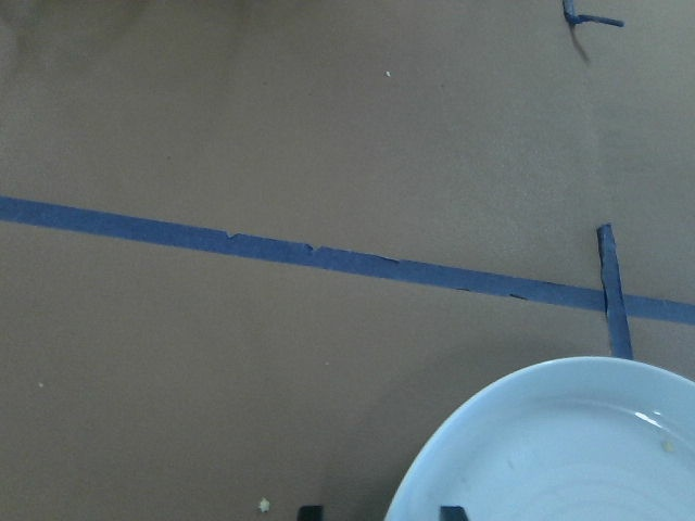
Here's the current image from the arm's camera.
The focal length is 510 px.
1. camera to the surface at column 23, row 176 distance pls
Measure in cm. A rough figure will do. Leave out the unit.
19
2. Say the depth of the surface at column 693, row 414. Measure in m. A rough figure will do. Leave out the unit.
0.19
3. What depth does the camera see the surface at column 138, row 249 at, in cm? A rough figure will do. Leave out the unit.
19
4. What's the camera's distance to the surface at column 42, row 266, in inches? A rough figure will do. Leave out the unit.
7
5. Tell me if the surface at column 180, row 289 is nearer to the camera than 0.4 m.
yes
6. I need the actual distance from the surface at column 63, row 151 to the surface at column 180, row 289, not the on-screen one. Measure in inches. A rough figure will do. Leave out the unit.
3
